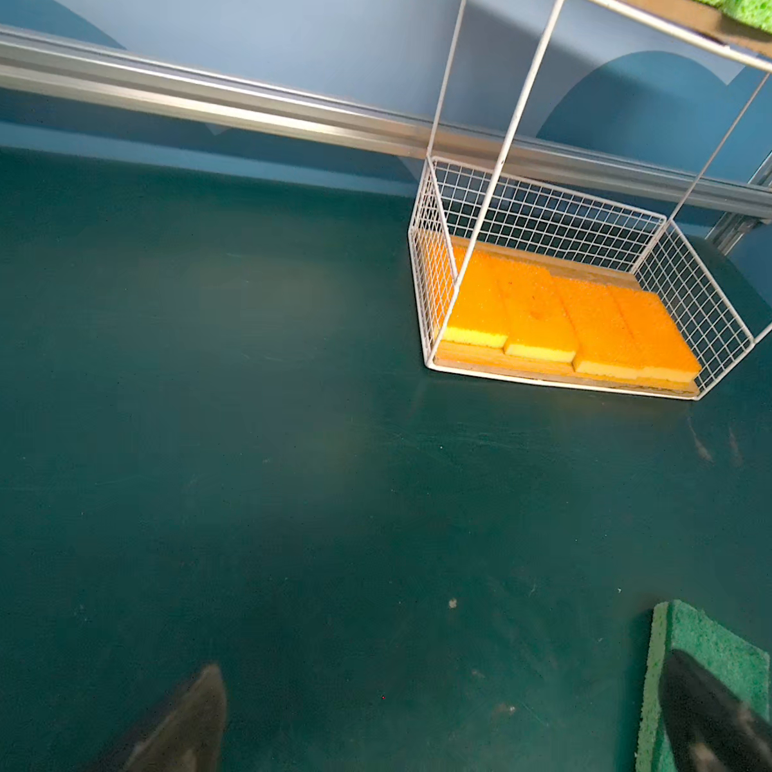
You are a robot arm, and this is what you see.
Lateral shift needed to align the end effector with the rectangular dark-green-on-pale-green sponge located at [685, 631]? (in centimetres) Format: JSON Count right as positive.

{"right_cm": 15.6}

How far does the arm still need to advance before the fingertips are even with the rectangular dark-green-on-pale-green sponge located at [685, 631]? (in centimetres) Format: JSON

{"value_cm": 12.2}

